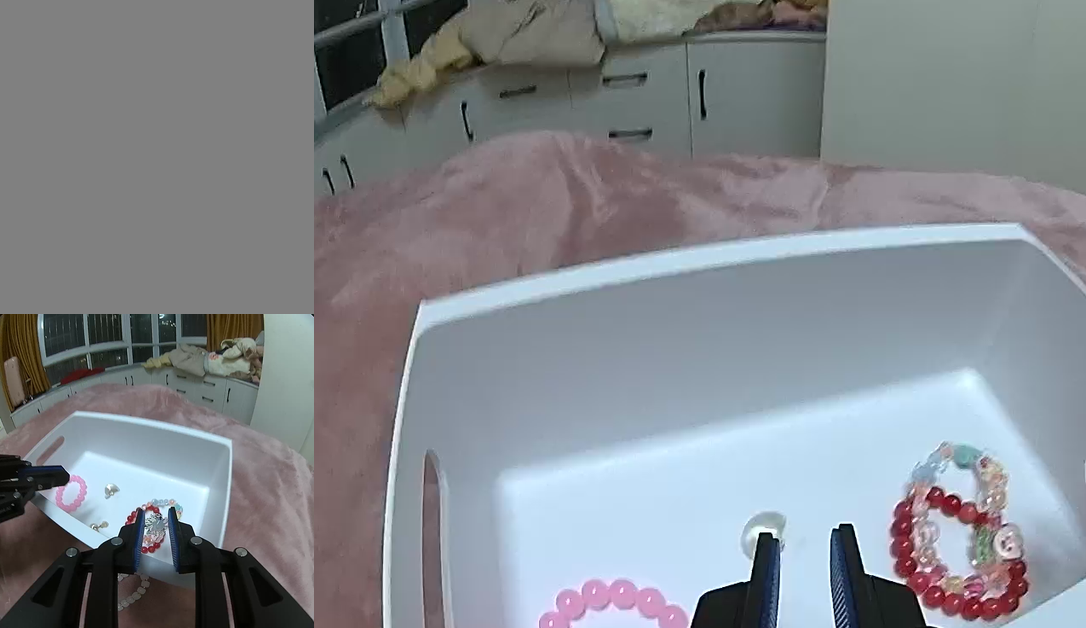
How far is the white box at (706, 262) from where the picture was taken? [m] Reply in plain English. Measured from the camera, the white box at (706, 262) is 0.204 meters away.
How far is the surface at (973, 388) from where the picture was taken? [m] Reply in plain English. Measured from the camera, the surface at (973, 388) is 0.279 meters away.
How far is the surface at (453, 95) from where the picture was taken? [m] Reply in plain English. Measured from the camera, the surface at (453, 95) is 1.461 meters away.
